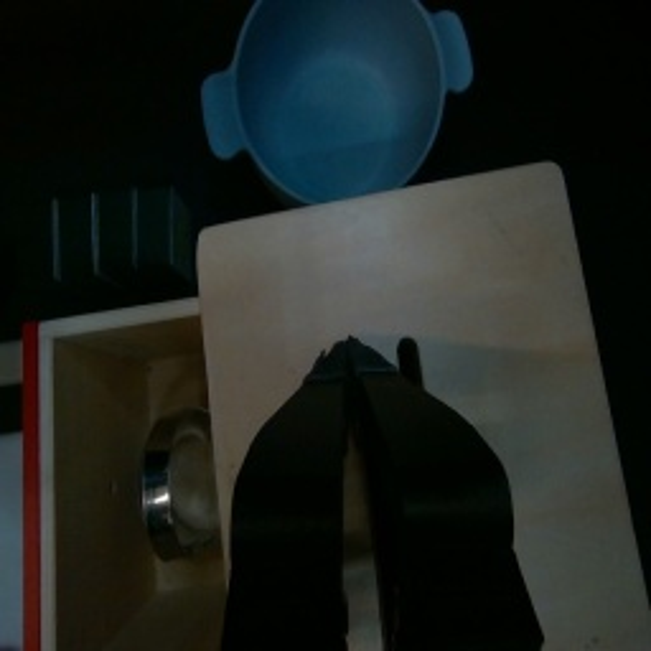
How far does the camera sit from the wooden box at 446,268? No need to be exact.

The depth of the wooden box at 446,268 is 123 mm.

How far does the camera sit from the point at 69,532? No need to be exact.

The depth of the point at 69,532 is 148 mm.

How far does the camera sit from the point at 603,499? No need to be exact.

The depth of the point at 603,499 is 118 mm.

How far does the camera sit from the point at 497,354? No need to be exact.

The depth of the point at 497,354 is 121 mm.

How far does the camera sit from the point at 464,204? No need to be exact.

The depth of the point at 464,204 is 125 mm.

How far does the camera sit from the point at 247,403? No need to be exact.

The depth of the point at 247,403 is 119 mm.

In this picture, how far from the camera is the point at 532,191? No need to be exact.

The distance between the lens and the point at 532,191 is 125 mm.

